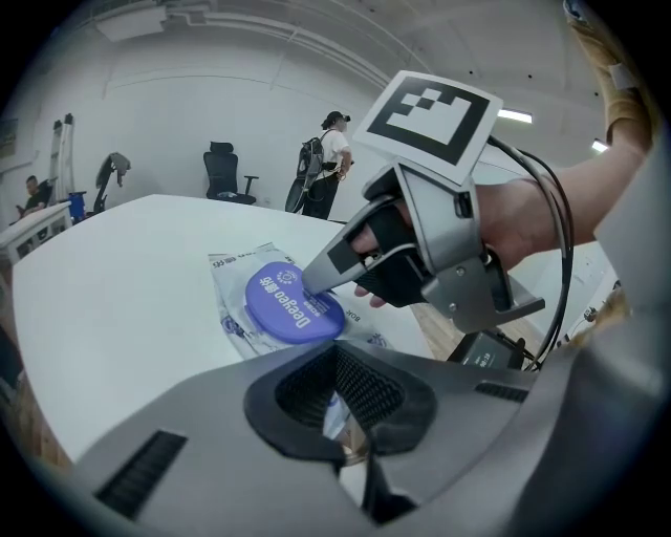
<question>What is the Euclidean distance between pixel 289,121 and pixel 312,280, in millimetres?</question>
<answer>2874 millimetres</answer>
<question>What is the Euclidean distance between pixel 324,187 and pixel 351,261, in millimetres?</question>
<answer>1690 millimetres</answer>
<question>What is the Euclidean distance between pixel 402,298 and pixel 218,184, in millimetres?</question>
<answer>2419 millimetres</answer>
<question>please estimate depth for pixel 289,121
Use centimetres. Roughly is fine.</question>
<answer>186 centimetres</answer>
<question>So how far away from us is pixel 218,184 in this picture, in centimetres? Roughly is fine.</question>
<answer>164 centimetres</answer>
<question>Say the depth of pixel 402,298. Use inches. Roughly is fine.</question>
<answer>6 inches</answer>
